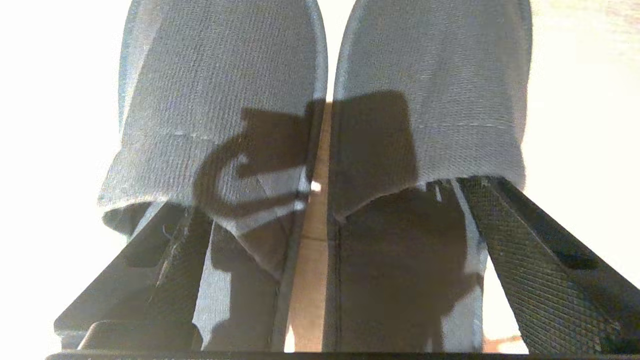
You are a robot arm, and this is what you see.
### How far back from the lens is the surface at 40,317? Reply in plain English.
Roughly 6.6 inches from the viewpoint.

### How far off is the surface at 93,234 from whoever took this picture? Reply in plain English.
It's about 6.7 inches away.

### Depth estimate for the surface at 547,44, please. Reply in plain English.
That's 7.7 inches.

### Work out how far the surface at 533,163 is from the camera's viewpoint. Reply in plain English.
Its depth is about 7.5 inches.

